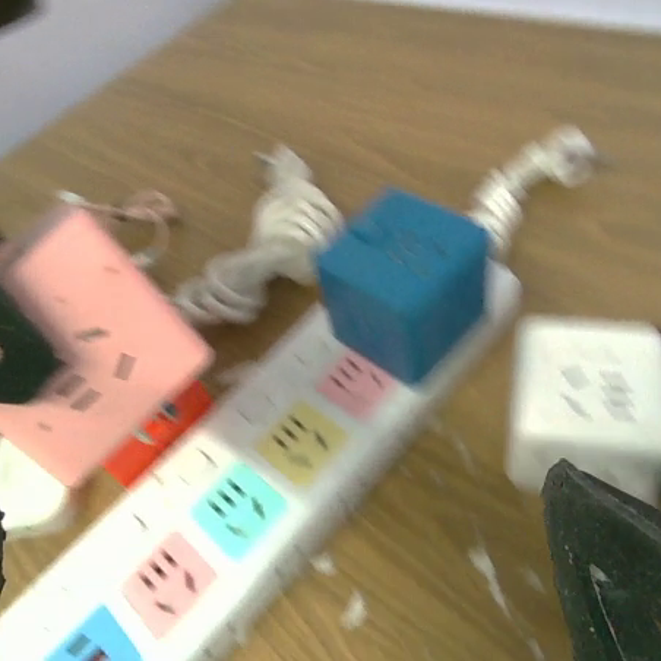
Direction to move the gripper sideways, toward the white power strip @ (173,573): left.
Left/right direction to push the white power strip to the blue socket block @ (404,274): right.
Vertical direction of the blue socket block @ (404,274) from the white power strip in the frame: up
